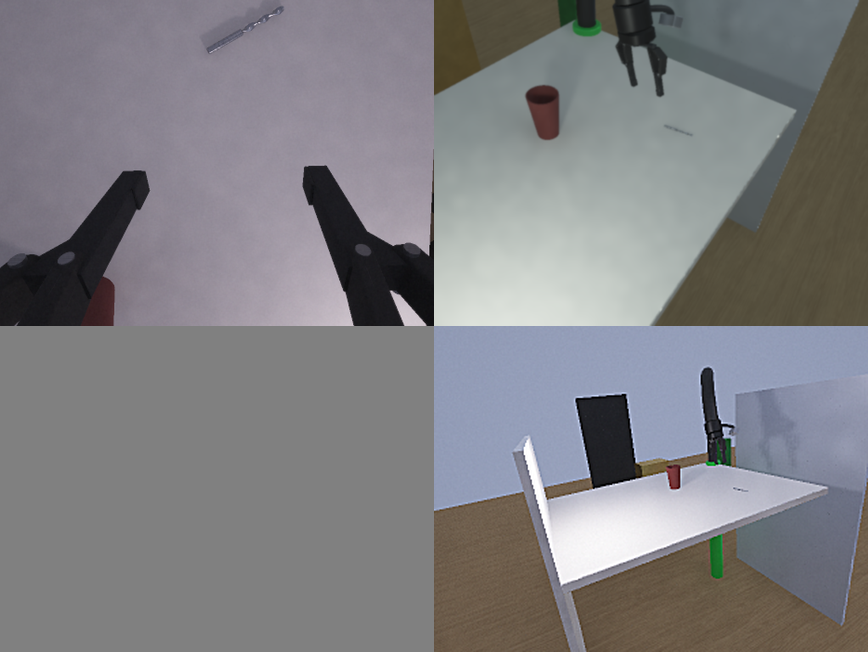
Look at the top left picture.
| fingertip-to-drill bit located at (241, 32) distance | 137 millimetres. |
